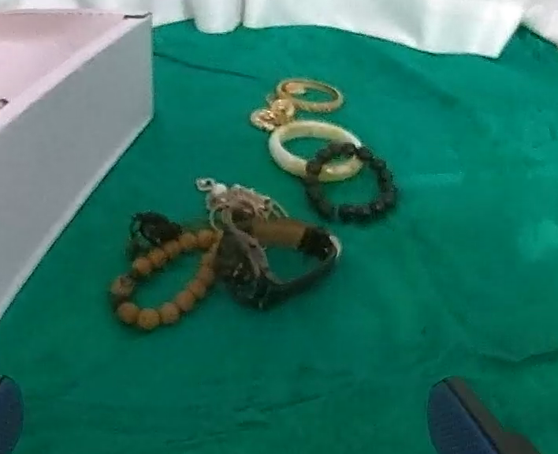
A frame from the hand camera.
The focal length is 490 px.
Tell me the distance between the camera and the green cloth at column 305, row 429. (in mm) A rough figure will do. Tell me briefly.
208 mm.
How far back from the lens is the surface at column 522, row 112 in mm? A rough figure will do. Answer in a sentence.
Its depth is about 516 mm.
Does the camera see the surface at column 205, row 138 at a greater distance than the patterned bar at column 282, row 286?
I can't answer that: there isn't a patterned bar in the photo.
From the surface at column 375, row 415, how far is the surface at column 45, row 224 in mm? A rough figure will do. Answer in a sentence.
They're about 217 mm apart.
